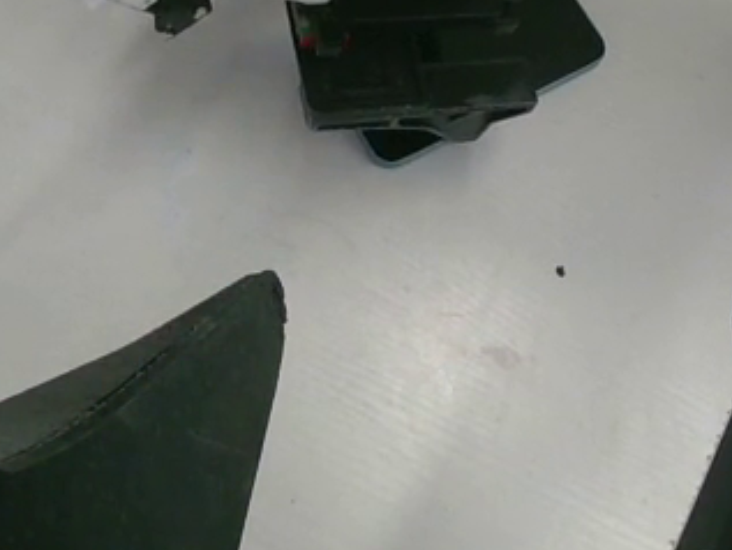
Looking through the camera, the point at (227, 430) is about 0.128m away.
Measured point to point, the point at (227, 430) and the point at (462, 220) are 0.340m apart.
The point at (75, 357) has a depth from the camera of 0.436m.
distance from the point at (24, 236) to the point at (75, 357) is roughly 0.062m
From the viewpoint of this photo, the point at (543, 188) is 0.464m away.
Measured from the camera, the point at (359, 491) is 0.427m away.
The point at (24, 236) sits 0.447m from the camera.
Measured in 3D, the distance from the point at (359, 491) to the point at (543, 188) is 0.174m.
